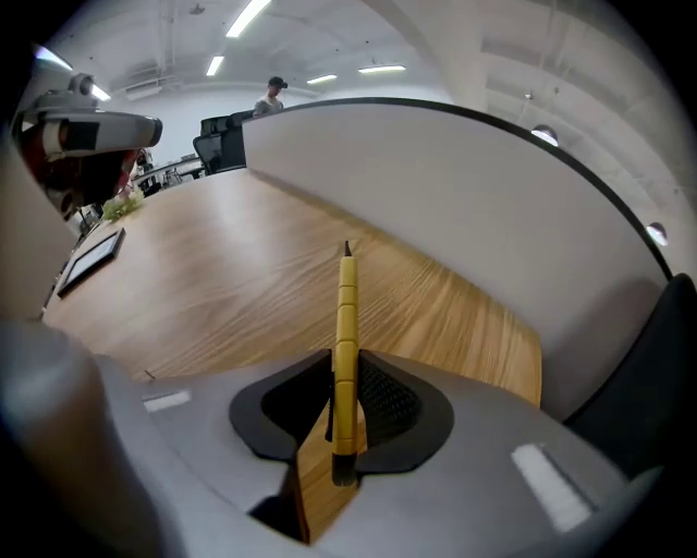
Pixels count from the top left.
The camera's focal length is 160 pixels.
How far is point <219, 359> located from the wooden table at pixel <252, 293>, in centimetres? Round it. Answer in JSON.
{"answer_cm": 8}
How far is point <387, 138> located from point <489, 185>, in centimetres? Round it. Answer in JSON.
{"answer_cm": 19}
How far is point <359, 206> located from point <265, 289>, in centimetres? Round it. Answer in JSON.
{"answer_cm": 27}
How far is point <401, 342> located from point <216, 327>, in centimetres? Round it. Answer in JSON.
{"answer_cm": 20}
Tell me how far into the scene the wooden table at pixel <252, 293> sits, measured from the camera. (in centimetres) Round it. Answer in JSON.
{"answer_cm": 19}
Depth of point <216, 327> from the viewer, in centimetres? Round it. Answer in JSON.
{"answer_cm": 15}
